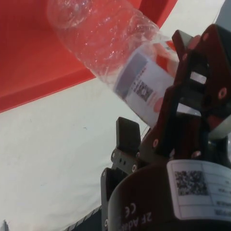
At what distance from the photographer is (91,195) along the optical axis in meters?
0.923

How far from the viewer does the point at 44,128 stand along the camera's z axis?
0.441 meters

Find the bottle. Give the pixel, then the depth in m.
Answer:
(102, 38), 0.246 m

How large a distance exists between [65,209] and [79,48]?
667 millimetres

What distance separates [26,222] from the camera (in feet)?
2.257

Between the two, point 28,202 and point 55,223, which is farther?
point 55,223

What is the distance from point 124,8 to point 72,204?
0.702 meters

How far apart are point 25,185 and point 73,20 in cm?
37.7

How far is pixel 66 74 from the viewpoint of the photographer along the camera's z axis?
0.374 m

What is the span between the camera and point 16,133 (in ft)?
1.319

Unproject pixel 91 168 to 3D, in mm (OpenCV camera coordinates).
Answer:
(-61, 131, 726)

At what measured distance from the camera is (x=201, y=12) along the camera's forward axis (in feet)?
1.683

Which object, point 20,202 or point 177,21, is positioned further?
point 20,202

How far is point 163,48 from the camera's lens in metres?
0.232

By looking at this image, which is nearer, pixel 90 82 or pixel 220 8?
pixel 90 82

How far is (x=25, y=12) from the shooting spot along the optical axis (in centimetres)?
26.7

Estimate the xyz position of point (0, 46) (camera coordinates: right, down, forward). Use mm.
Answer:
(-107, -64, 276)

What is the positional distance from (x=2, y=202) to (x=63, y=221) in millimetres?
430

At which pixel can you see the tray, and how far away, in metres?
(1,58), 0.287 metres
